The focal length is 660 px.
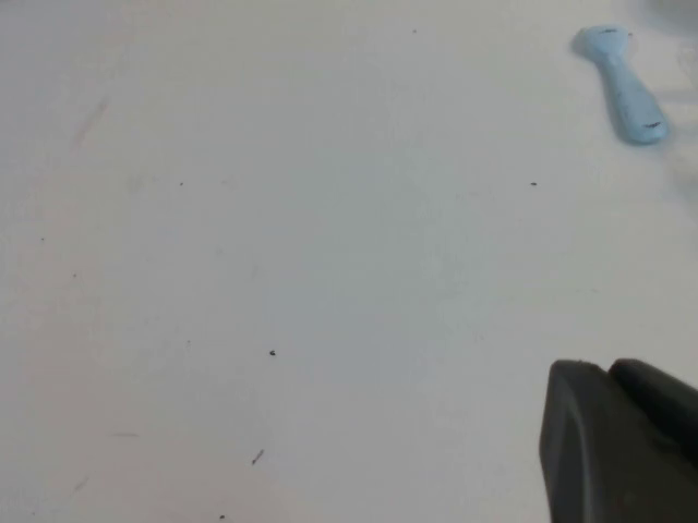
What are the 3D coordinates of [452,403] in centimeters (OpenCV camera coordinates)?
(4.5, 5.5, 27.3)

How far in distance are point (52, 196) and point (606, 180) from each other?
31.5cm

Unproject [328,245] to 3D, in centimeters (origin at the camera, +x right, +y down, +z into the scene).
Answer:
(-0.7, -1.3, 34.4)

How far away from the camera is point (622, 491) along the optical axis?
75 mm

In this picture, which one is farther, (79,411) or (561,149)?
(561,149)

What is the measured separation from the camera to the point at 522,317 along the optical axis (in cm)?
30.1

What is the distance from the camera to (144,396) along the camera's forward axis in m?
0.290

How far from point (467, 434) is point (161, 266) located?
0.586 ft

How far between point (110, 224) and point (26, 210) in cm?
5.6

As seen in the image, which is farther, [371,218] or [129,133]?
[129,133]

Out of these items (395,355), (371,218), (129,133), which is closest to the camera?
(395,355)

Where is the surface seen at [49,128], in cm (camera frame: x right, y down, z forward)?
(-19.2, -9.4, 43.8)

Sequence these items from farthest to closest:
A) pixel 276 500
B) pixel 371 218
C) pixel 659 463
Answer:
pixel 371 218
pixel 276 500
pixel 659 463

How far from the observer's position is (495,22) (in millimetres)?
485

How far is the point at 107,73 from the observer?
0.476 m

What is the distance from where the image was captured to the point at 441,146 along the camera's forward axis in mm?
393

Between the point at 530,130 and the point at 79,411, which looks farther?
the point at 530,130

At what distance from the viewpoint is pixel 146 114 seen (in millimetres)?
440

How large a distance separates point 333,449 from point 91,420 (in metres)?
0.106

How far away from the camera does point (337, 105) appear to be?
1.416ft

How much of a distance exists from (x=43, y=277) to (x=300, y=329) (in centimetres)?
14.4

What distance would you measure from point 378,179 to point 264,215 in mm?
69

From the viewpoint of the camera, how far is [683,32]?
456 mm
